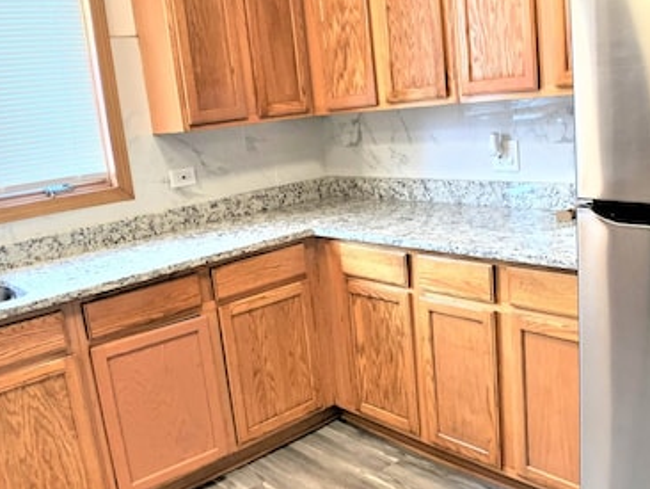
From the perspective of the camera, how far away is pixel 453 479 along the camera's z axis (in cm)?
249

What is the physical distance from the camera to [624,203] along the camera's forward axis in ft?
5.27

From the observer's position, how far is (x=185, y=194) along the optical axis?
310cm

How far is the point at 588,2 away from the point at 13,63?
2102 mm

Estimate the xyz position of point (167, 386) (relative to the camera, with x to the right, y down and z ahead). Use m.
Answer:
(-0.56, 0.51, 2.47)

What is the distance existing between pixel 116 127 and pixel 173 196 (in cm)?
38

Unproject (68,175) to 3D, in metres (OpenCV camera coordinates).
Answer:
(-1.04, -0.28, 2.82)

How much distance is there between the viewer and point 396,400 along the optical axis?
8.69 feet

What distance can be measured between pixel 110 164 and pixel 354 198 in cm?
116

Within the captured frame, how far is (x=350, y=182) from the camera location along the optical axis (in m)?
3.45

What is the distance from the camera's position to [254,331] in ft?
8.76

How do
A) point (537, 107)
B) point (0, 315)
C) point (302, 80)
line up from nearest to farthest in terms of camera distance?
point (0, 315) < point (537, 107) < point (302, 80)

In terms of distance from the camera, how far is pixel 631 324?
5.29ft

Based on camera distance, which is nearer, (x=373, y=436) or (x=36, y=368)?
(x=36, y=368)

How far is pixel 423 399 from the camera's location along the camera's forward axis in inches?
99.6

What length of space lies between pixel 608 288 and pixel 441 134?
144cm

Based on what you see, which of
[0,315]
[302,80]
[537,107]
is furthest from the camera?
[302,80]

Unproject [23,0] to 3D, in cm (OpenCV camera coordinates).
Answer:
(-114, -92, 267)

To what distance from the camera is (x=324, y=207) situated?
3.28 meters

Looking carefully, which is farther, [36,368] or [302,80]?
[302,80]

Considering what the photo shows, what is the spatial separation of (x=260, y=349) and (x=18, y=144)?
1.22m

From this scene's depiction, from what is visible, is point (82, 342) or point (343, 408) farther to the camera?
point (343, 408)

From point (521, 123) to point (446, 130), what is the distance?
376 mm
